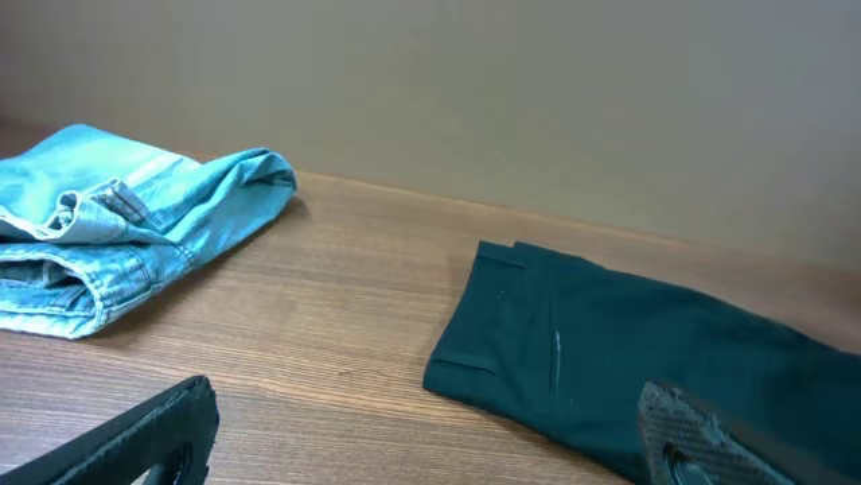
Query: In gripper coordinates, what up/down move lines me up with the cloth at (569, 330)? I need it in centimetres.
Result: 17.9 centimetres down
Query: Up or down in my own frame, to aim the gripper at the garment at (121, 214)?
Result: down
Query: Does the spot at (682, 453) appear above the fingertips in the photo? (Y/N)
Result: N
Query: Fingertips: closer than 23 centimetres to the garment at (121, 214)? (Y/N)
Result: N
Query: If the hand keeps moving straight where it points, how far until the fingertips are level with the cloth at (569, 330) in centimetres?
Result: ~25.9 centimetres
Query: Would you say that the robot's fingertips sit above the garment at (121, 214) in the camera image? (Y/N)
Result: N
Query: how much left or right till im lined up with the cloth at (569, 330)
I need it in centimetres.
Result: 12.9 centimetres to the right
